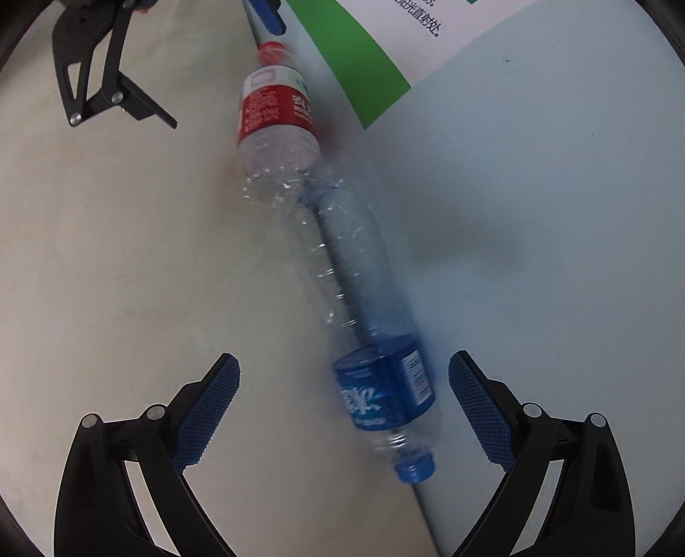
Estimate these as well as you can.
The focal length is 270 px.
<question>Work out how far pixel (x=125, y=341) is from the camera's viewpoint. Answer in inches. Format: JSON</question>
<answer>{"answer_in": 4.6}</answer>
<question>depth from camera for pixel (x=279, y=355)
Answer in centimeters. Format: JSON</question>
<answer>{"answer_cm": 17.3}</answer>
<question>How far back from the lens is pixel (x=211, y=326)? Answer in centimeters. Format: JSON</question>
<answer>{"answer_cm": 15.3}</answer>
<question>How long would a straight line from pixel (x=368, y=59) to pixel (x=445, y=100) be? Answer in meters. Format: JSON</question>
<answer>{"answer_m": 0.090}</answer>
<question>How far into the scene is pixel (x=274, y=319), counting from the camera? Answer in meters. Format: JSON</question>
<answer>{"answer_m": 0.179}</answer>
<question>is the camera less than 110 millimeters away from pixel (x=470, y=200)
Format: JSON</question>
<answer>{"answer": false}</answer>
